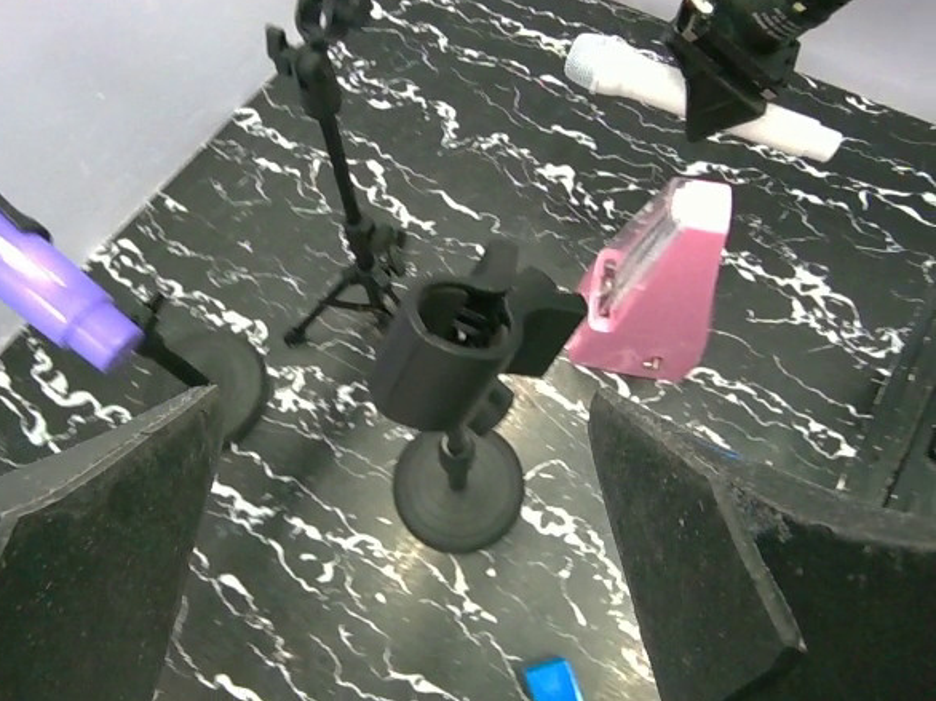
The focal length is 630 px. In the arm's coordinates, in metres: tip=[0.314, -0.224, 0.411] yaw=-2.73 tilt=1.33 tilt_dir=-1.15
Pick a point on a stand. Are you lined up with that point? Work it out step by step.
Stand: at (372, 243)
Spot straight below the gripper: (441, 564)
Error right in the picture ~ -0.045 m
Error up in the picture ~ 0.215 m
Picture right, in the arm's axes = (cos(yaw), sin(yaw)) = (cos(-2.73), sin(-2.73)) = (-0.916, -0.400)
Picture up, in the arm's axes = (-sin(yaw), cos(yaw)) = (0.400, -0.916)
Move = error right * picture right + error up * picture up = -0.045 * (-0.916, -0.400) + 0.215 * (0.400, -0.916) = (0.127, -0.179) m
Target = tip + move = (0.314, -0.224) + (0.127, -0.179) = (0.441, -0.403) m
Distance to move = sqrt(0.127**2 + (-0.179)**2) = 0.219 m
Lined up (within 0.02 m)? 0.219 >= 0.02, so no
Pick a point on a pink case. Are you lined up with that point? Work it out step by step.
Pink case: at (646, 289)
Spot straight below the gripper: (441, 564)
Error right in the picture ~ 0.152 m
Error up in the picture ~ 0.171 m
Picture right, in the arm's axes = (cos(yaw), sin(yaw)) = (cos(-2.73), sin(-2.73)) = (-0.916, -0.400)
Picture up, in the arm's axes = (-sin(yaw), cos(yaw)) = (0.400, -0.916)
Move = error right * picture right + error up * picture up = 0.152 * (-0.916, -0.400) + 0.171 * (0.400, -0.916) = (-0.071, -0.217) m
Target = tip + move = (0.314, -0.224) + (-0.071, -0.217) = (0.243, -0.441) m
Distance to move = sqrt((-0.071)**2 + (-0.217)**2) = 0.228 m
Lined up (within 0.02 m)? 0.228 >= 0.02, so no
